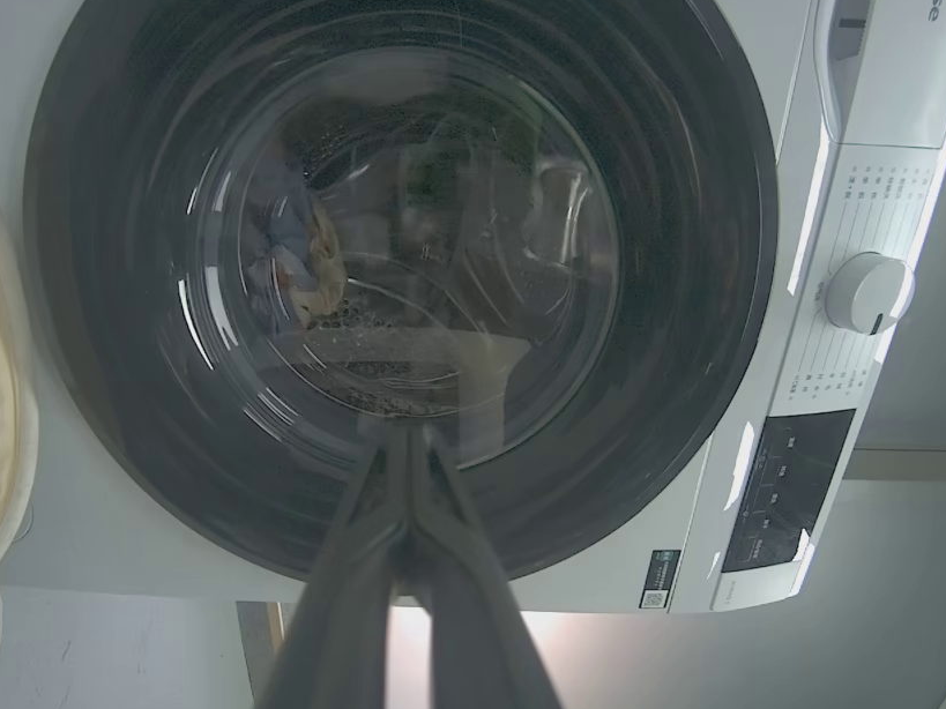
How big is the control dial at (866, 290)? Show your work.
True size: about 6.0 cm
Edge pixels: (856, 332), (877, 253)
Apparent size = sqrt((877 - 856)^2 + (332 - 253)^2) = 82 px
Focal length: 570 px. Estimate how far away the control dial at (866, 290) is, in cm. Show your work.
Distance = focal length * true size / apparent size = 570 * 6.0 / 82 = 41.7 cm
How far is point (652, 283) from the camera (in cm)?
40.2
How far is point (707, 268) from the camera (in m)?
0.380
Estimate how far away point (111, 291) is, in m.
0.396
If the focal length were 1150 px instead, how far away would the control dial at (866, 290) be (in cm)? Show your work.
Distance = focal length * true size / apparent size = 1150 * 6.0 / 82 = 84.1 cm
